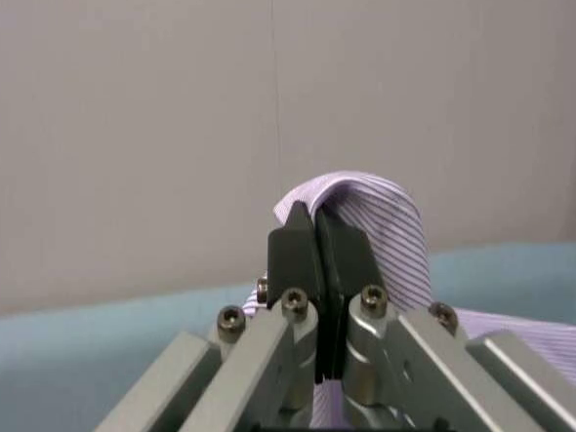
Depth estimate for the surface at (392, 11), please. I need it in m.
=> About 0.625 m from the camera.
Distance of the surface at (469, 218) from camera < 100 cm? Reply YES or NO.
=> YES
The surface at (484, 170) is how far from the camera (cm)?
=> Close to 75.5 cm.
